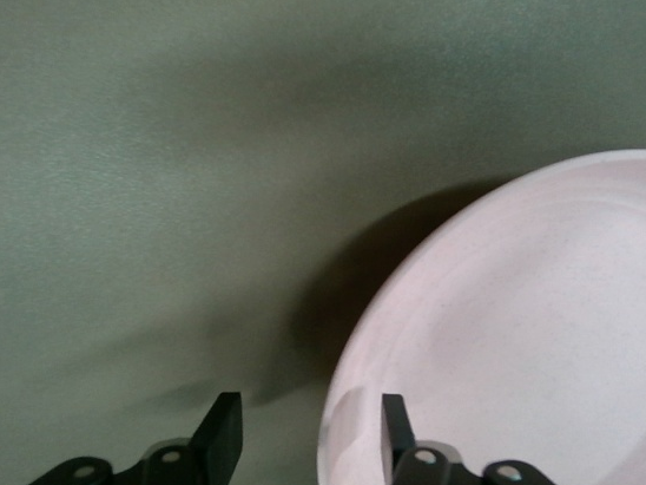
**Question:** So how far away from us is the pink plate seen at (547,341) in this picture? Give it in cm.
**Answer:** Depth: 17.9 cm.

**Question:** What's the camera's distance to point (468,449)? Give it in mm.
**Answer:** 184 mm.

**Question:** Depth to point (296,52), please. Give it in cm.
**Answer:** Approximately 14.7 cm.

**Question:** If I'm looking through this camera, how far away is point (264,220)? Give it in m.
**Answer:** Somewhere near 0.157 m.

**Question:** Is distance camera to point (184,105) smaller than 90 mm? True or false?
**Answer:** False

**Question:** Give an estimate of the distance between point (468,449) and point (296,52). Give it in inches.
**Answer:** approx 6.5 in

